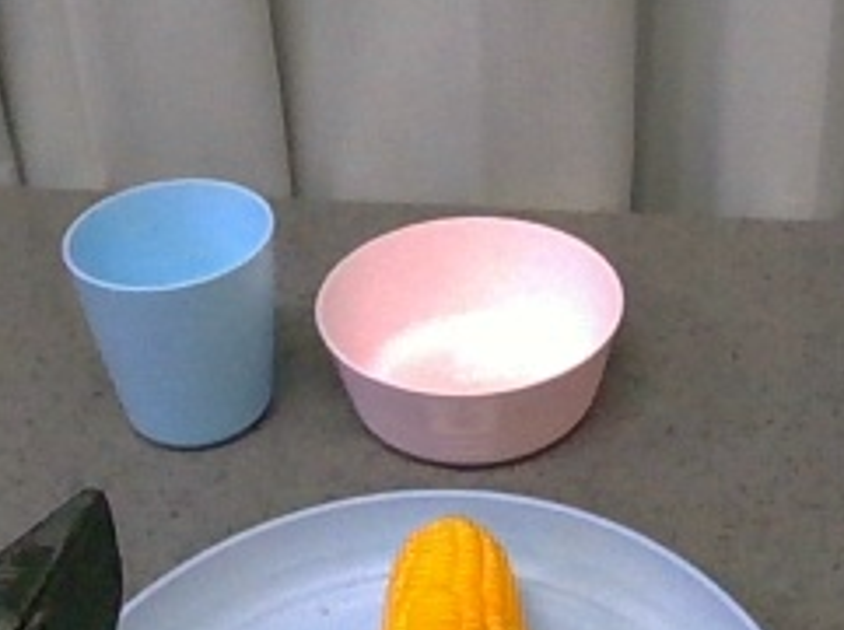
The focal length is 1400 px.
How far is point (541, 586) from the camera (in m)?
0.47
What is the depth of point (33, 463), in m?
0.54
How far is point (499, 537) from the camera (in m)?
0.47
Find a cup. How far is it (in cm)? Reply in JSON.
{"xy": [180, 299], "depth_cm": 49.9}
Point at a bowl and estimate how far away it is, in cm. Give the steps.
Position in the image: (467, 327)
Edges: (327, 341), (611, 341)
Size in pixels = 611 - 327 = 284 px
Physical size ≈ 11.4 cm
Depth = focal length × physical size / size in pixels = 1400 × 11.4 / 284 = 56.2 cm
